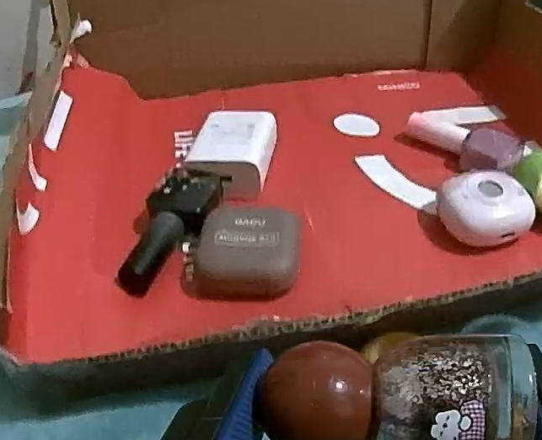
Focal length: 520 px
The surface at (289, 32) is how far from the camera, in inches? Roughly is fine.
Looks like 15 in.

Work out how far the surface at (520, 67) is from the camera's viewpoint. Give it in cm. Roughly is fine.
About 38 cm from the camera.

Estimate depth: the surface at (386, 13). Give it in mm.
Around 379 mm.

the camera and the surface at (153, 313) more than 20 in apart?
no

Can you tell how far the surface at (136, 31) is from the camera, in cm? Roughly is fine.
I'd estimate 36 cm.

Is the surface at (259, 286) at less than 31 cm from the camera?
yes

